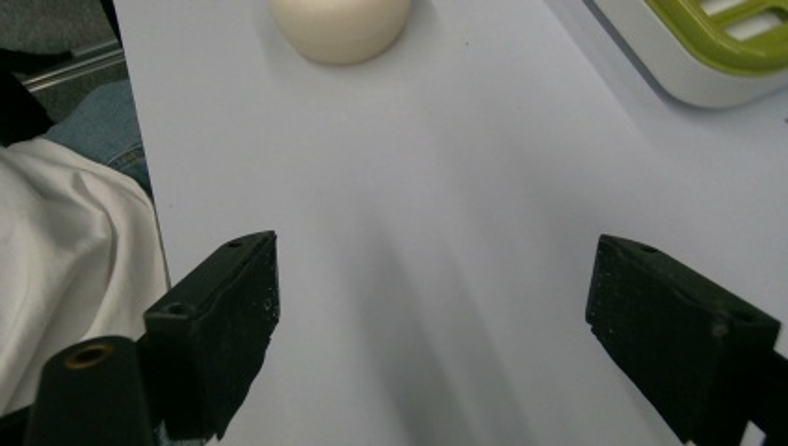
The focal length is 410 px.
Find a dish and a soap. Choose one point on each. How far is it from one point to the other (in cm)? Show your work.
Dish: at (716, 45), depth ~ 14.1 cm
Soap: at (339, 28), depth ~ 17.0 cm
Offset in the image plane ~ 13.8 cm
Depth offset = 17.0 - 14.1 = 2.9 cm
Straight-line distance = sqrt(offset in the image plane**2 + depth offset**2) = sqrt(13.8**2 + 2.9**2) = 14.1 cm
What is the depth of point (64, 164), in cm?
30.3
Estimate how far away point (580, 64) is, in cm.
18.1
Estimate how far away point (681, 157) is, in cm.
16.2
